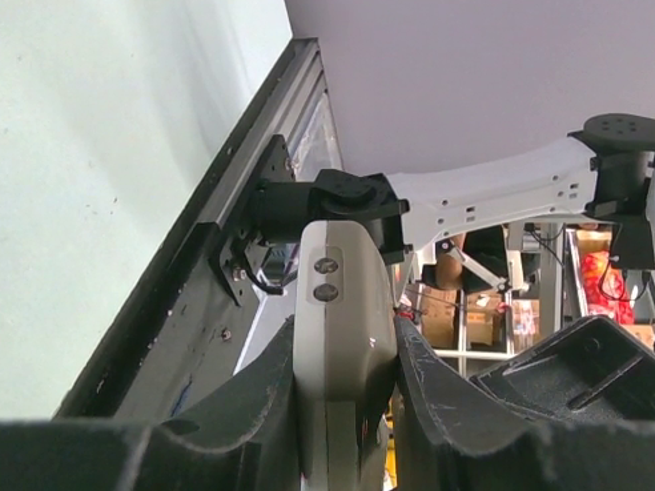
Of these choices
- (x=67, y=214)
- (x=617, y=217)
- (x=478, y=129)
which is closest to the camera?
(x=67, y=214)

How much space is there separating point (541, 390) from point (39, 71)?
11.39 inches

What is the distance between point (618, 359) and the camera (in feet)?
0.63

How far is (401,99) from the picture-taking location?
2.439ft

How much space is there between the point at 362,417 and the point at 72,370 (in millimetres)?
261

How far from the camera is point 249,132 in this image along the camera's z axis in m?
0.54

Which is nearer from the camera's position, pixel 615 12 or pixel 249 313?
pixel 249 313

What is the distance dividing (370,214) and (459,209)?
0.281 feet

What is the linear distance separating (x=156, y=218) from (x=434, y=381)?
33.2 centimetres

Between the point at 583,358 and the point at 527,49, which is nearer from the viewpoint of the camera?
the point at 583,358

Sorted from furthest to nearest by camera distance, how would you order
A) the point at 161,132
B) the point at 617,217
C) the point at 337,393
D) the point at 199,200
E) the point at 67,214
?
1. the point at 617,217
2. the point at 199,200
3. the point at 161,132
4. the point at 67,214
5. the point at 337,393

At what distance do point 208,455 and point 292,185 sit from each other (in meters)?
0.48

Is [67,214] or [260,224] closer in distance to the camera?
[67,214]

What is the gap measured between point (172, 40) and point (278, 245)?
25.5cm

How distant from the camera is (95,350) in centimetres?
33.5

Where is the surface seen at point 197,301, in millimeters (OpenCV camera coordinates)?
(-106, 46, 435)

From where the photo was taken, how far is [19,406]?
277 millimetres

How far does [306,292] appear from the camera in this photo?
0.373 feet

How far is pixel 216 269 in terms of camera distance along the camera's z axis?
0.46 m

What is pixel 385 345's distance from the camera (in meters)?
0.11

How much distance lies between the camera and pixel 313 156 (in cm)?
70.6

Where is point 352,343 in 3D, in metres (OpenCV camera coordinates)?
(0.005, 0.020, 0.103)

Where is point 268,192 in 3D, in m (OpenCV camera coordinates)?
(-0.058, -0.053, 0.518)
